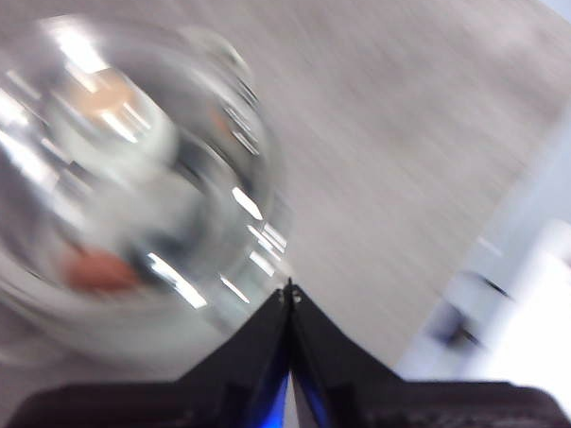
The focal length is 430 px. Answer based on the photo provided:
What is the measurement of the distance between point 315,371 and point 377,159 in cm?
48.5

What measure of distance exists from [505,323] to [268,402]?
0.455m

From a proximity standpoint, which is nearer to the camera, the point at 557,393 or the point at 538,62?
the point at 557,393

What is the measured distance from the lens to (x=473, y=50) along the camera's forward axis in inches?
26.62

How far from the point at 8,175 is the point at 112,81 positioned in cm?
12.5

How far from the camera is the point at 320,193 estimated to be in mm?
506

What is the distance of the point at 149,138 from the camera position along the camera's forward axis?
29.4 cm

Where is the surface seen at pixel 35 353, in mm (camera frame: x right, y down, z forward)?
(-216, 121, 374)

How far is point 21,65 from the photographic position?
32.8 cm

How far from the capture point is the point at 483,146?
1.935 ft

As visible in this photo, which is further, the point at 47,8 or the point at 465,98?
the point at 465,98

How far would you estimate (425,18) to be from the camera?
0.688 m

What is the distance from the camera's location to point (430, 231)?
510mm

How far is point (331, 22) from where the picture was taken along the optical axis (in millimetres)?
639

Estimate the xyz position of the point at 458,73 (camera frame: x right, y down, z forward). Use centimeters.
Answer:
(26.1, -21.2, 64.6)

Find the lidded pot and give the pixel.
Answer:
[121,184]

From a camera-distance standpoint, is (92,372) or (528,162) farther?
(528,162)

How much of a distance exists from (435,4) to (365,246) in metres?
0.470

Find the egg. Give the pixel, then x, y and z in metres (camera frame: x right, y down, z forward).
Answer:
[98, 269], at (-0.140, 0.042, 0.324)
